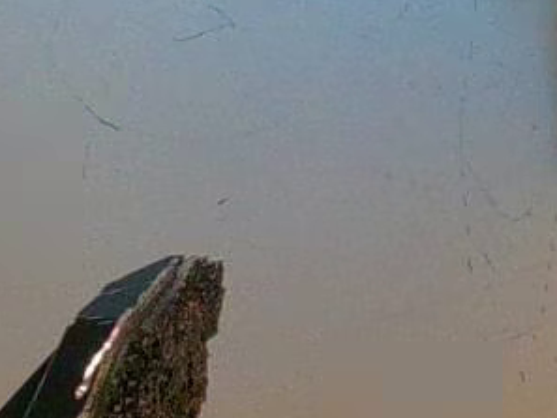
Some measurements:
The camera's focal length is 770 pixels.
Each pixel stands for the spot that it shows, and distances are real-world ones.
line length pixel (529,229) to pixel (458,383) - 7.6 cm
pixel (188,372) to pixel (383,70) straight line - 18.7 cm
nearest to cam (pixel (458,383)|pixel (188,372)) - pixel (188,372)
